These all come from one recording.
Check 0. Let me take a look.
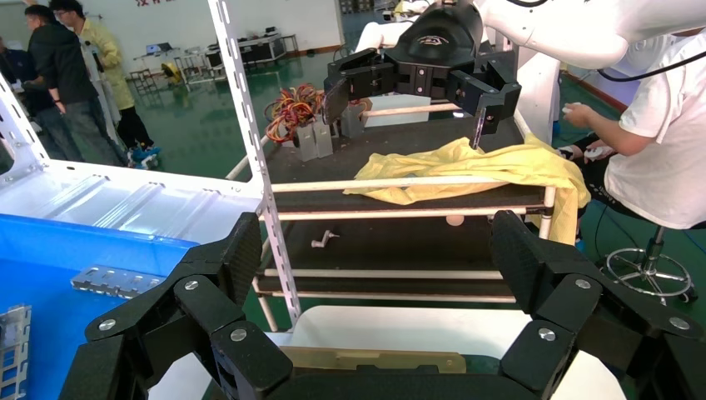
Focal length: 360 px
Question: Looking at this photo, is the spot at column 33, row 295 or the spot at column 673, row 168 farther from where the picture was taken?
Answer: the spot at column 673, row 168

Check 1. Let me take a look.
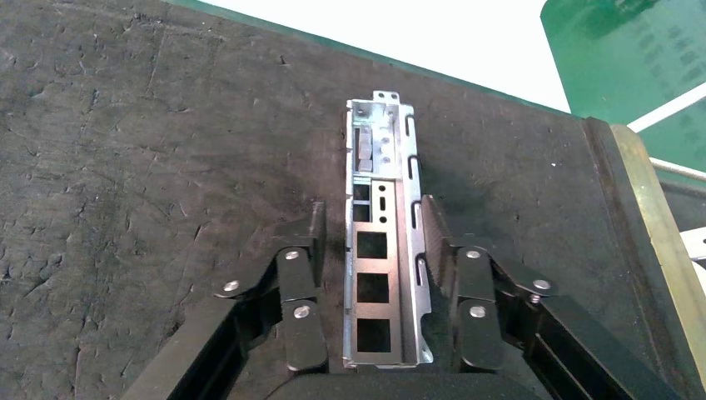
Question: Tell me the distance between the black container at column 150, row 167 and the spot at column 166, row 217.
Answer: 26 millimetres

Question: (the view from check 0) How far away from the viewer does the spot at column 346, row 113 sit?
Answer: 1558 millimetres

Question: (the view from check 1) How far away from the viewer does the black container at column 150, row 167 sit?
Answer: 169 millimetres

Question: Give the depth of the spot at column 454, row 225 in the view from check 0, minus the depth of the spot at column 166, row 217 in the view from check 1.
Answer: 1476 millimetres

